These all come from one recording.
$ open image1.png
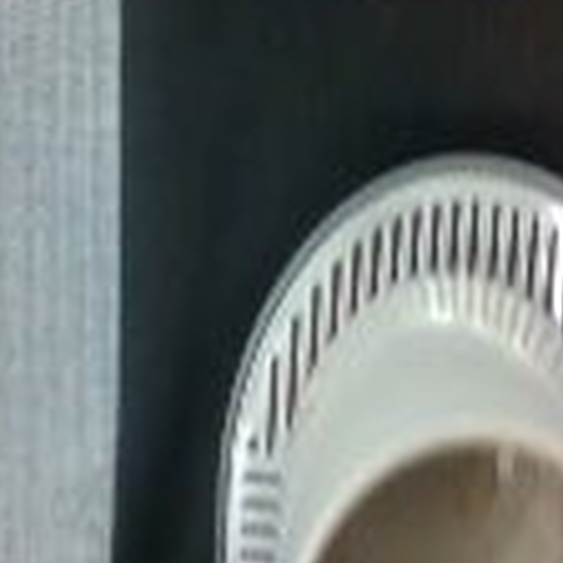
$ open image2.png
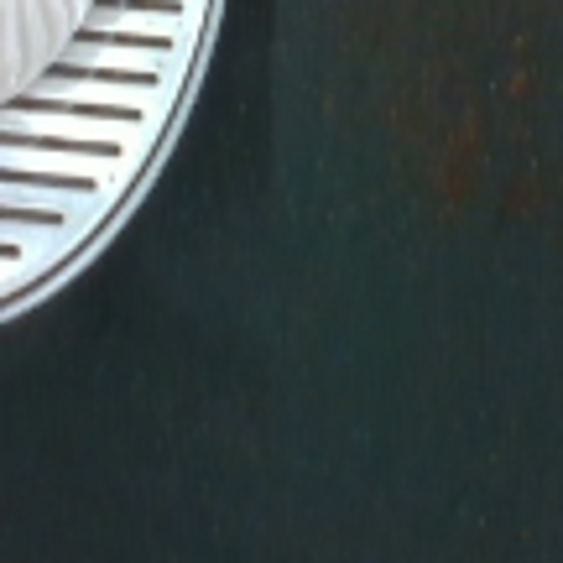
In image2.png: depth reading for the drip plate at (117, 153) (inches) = 11.6
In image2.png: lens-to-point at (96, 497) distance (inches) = 12.5
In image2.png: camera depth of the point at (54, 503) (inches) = 12.5
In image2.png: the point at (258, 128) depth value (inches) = 12.5
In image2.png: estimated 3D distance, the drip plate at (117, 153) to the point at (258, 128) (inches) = 1.5
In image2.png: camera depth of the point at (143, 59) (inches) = 11.5
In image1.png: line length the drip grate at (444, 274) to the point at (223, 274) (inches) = 2.9
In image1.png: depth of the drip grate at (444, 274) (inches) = 14.3
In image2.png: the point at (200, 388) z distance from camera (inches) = 12.5
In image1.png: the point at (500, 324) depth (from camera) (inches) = 13.9
